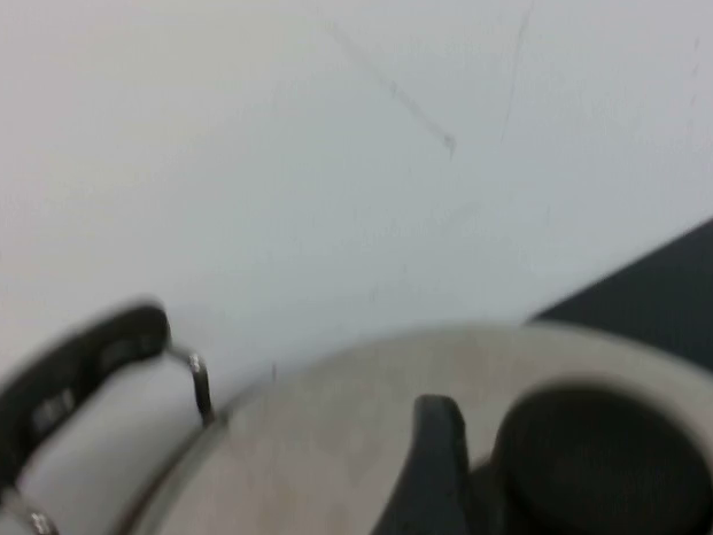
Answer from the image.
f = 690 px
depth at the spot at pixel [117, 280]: 28 cm
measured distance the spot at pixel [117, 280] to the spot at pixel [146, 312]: 3 cm
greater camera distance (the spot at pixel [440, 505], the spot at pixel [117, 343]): the spot at pixel [117, 343]
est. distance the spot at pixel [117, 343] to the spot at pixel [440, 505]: 20 cm
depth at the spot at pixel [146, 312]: 26 cm
